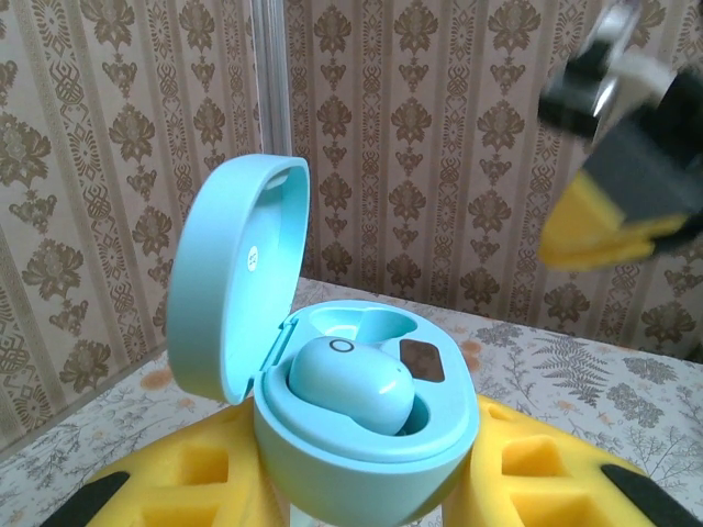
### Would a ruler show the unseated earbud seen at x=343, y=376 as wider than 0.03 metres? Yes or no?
No.

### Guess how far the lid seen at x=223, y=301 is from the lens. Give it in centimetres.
6.2

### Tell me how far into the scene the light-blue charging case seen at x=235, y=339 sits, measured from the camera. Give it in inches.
3.2

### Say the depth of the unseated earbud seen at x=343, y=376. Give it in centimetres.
6.8

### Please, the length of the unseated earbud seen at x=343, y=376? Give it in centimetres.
2.1

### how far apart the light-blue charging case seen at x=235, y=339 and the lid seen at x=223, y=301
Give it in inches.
0.9

